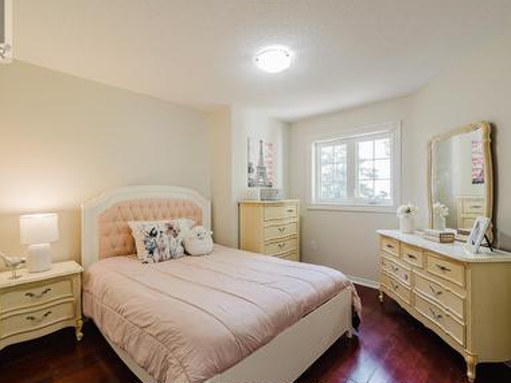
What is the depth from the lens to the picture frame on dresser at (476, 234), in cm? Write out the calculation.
Opposite edges: (484, 216), (471, 252)
True size across the view ~ 28.6 cm
Size in the image = sqrt((484 - 471)**2 + (252 - 216)**2) = 38 px
Focal length ~ 260 px
Depth = focal length * true size / size in the image = 260 * 28.6 / 38 = 195.7 cm
